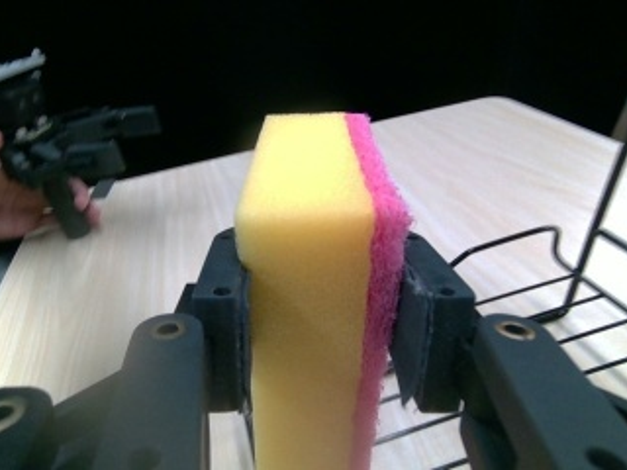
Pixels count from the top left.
### What is the true 3D distance from the spot at (343, 282) to the spot at (187, 239)? No need to be exact.
~32 cm

### Please give distance of the spot at (136, 367) from the sponge at (318, 284). No need to be exact.
~3 cm

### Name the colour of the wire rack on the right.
Black

### What's the camera depth reading for the sponge at (318, 284)? No need to be exact.
~7 cm

### Determine whether the spot at (343, 282) is located at a distance greater than 15 cm from the camera.
no

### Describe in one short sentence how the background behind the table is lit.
The area behind the table is almost completely black.

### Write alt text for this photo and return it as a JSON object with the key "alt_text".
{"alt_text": "A dark gripper holds a yellow and pink sponge upright above a pale wood-grain table, with a wire rack to the right and a hand near another device in the background."}

